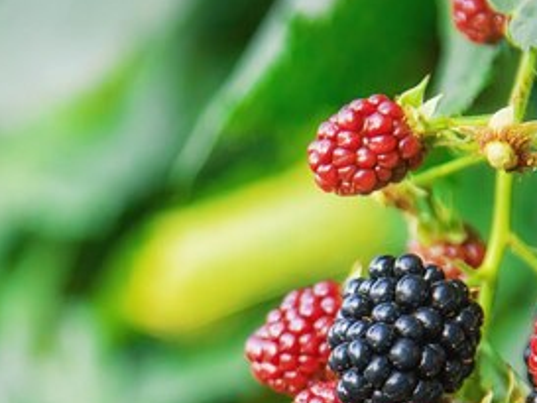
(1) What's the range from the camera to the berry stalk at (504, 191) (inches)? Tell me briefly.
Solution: 11.0 inches from the camera.
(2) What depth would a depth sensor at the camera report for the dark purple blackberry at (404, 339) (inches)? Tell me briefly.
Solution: Approximately 10.4 inches.
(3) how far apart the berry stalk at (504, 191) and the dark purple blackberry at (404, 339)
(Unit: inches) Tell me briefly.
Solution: Just about 1.2 inches.
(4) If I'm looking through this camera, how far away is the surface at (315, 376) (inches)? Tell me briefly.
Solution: Around 11.3 inches.
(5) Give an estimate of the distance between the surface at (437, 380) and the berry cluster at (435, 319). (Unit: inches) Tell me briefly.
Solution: Somewhere around 0.3 inches.
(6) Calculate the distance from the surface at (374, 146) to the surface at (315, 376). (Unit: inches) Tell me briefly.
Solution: roughly 1.4 inches
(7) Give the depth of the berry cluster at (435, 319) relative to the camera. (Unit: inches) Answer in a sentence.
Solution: I'd estimate 10.6 inches.
